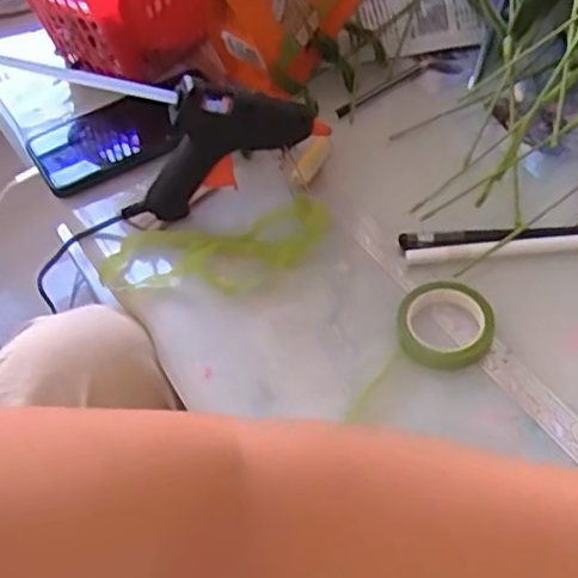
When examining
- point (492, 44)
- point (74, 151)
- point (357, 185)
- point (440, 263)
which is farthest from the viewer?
point (74, 151)

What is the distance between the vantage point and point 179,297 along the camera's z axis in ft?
1.653

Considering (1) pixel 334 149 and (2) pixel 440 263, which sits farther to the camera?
(1) pixel 334 149

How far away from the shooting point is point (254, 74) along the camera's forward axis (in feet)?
2.122

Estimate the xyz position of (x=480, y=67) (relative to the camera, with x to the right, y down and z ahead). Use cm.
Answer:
(16.3, -18.8, 63.0)

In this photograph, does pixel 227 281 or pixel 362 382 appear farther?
pixel 227 281

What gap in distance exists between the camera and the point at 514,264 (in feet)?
1.620

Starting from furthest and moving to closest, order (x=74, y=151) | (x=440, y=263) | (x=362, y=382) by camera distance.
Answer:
(x=74, y=151) > (x=440, y=263) > (x=362, y=382)

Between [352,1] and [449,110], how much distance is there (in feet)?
0.450

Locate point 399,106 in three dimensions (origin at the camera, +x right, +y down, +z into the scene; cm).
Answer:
(9.2, -15.1, 61.6)

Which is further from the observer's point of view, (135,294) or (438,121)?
(438,121)

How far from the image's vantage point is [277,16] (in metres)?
0.588

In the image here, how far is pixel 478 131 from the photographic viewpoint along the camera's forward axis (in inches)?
22.42

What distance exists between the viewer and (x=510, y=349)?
462 mm

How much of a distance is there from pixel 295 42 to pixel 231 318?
0.851 feet

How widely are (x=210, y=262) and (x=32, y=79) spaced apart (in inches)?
11.30

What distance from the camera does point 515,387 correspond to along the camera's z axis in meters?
0.445

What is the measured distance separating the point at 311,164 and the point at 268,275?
0.358 ft

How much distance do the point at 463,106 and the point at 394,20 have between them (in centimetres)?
11.6

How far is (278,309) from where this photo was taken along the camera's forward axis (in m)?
0.497

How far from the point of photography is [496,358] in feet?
1.500

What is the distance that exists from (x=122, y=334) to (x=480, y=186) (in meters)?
0.266

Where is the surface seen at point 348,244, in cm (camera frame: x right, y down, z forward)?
(4.2, -3.2, 52.5)
